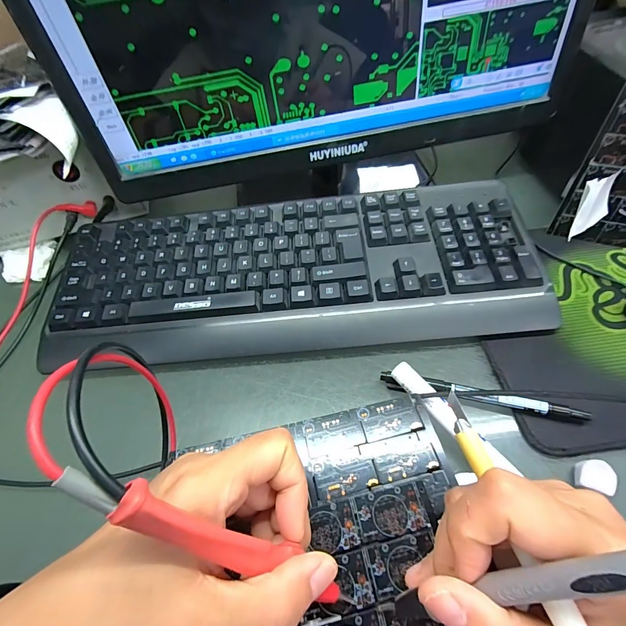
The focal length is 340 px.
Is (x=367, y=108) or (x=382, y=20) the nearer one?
(x=382, y=20)

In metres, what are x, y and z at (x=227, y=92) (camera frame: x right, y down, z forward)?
(-0.072, -0.187, 0.292)

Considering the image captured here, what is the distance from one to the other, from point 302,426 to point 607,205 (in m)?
0.332

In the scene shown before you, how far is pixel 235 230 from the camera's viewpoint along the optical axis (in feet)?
1.095

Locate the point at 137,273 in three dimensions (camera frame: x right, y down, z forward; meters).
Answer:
(-0.165, -0.037, 0.321)

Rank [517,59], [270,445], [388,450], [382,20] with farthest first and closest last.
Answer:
[517,59] → [382,20] → [388,450] → [270,445]

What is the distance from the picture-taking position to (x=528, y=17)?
11.10 inches

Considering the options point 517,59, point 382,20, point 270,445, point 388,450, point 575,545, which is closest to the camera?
point 575,545

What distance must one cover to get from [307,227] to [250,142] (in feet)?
0.313

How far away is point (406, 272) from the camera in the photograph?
0.292 metres

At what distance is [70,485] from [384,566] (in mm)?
151

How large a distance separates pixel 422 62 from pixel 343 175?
141mm

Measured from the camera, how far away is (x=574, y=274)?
31.4 cm

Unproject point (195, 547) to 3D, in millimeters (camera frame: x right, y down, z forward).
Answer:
(-42, 83, 122)

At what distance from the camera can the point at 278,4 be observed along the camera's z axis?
0.841 ft

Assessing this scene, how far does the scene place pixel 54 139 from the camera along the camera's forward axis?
281mm

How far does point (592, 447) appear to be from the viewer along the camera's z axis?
23.3 centimetres

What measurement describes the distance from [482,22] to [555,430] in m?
0.323

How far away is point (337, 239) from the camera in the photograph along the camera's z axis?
0.317 meters

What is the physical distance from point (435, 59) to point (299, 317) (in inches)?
9.84

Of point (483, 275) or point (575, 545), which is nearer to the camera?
point (575, 545)

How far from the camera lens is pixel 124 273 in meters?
0.322

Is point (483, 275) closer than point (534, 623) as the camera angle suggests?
No
